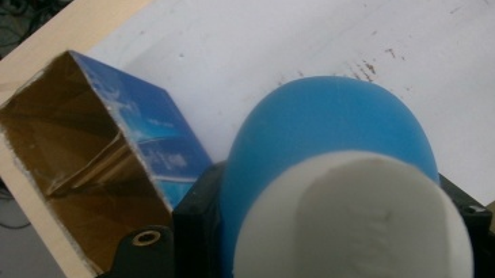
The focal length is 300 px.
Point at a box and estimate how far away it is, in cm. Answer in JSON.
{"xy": [110, 156], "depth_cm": 28.5}
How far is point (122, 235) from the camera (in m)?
0.320
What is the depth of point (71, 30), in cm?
45.3
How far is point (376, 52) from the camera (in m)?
0.397
